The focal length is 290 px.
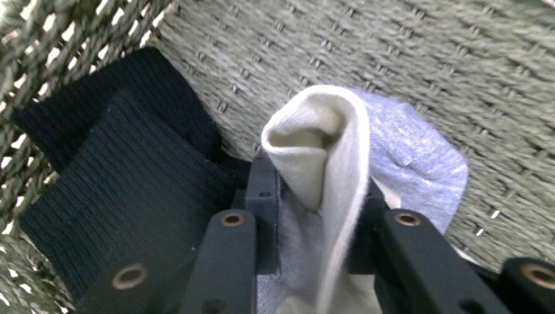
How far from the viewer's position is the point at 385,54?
0.438ft

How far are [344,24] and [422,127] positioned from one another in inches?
2.57

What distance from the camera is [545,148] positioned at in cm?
12.0

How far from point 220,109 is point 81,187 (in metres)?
0.070

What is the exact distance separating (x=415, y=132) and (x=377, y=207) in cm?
3.9

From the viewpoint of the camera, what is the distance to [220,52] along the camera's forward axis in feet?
0.483

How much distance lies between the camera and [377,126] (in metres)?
0.101

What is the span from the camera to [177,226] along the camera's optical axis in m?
0.093

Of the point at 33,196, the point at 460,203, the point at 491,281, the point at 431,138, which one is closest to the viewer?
the point at 491,281

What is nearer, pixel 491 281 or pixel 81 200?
pixel 491 281

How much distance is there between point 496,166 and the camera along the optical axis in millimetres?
123

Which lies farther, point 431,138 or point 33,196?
point 33,196

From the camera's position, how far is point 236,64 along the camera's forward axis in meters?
0.146

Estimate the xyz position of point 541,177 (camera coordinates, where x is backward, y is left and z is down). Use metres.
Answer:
(-0.120, -0.112, 0.009)

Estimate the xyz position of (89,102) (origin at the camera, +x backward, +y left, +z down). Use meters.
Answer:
(-0.126, 0.084, -0.024)

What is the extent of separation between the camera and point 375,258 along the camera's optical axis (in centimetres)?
7.5

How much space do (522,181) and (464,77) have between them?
2.02 inches

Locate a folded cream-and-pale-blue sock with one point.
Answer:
(354, 157)

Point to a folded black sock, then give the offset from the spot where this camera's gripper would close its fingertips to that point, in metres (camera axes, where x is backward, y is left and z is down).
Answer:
(111, 190), offset (-0.004, 0.077, 0.008)
